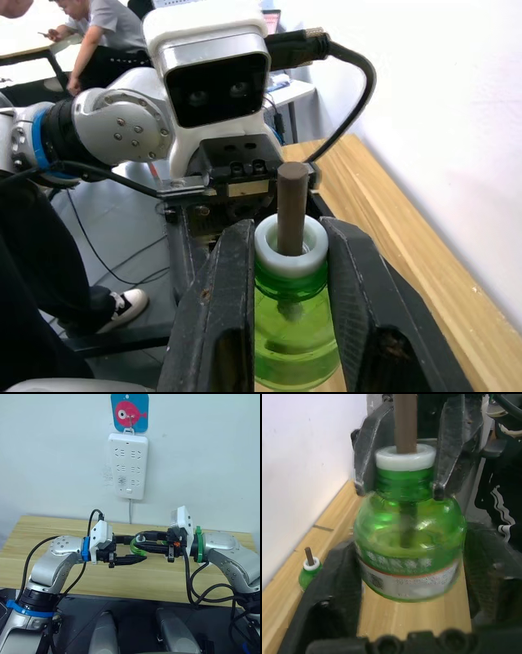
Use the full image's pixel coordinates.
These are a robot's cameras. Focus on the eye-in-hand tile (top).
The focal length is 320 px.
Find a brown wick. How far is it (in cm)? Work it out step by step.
Position in the image: (293, 205)
Endpoints: (293, 161), (293, 255)
Apparent size = 255 − 161 = 94 px
Real size ≈ 2.5 cm
Distance = focal length × real size / apparent size = 320 × 2.5 / 94 = 8.5 cm
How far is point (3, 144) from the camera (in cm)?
24.2
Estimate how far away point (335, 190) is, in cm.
52.1
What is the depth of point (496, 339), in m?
0.302
